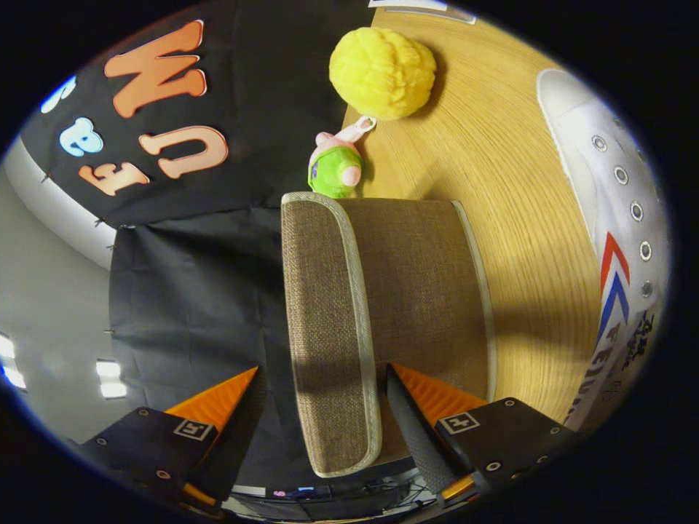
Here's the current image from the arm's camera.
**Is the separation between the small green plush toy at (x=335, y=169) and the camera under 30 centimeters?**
No.

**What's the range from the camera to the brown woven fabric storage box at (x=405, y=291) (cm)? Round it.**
17 centimeters.

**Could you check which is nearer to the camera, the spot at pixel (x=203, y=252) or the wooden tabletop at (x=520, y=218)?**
The wooden tabletop at (x=520, y=218).

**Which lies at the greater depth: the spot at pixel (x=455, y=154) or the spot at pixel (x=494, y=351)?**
The spot at pixel (x=455, y=154).

